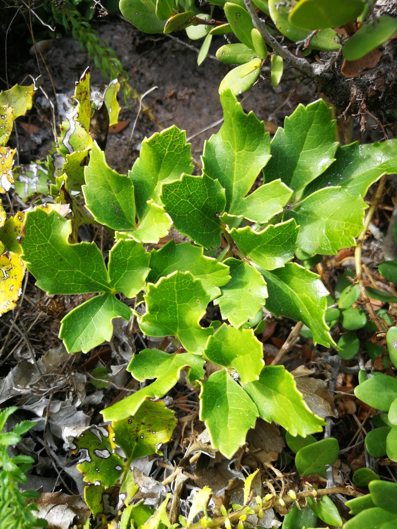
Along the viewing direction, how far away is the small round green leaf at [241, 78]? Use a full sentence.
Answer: The z-distance from the camera to the small round green leaf at [241, 78] is 32.9 cm.
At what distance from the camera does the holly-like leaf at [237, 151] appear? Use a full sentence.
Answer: In this image, the depth of the holly-like leaf at [237, 151] is roughly 31.8 cm.
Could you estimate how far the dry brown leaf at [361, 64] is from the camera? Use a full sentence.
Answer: In this image, the depth of the dry brown leaf at [361, 64] is roughly 29.9 cm.
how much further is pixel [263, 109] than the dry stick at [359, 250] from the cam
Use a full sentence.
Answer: With the dry stick at [359, 250] set to zero depth, pixel [263, 109] sits at 11.9 cm.
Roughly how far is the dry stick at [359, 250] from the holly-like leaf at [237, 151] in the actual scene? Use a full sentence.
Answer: The dry stick at [359, 250] and the holly-like leaf at [237, 151] are 11.8 cm apart.
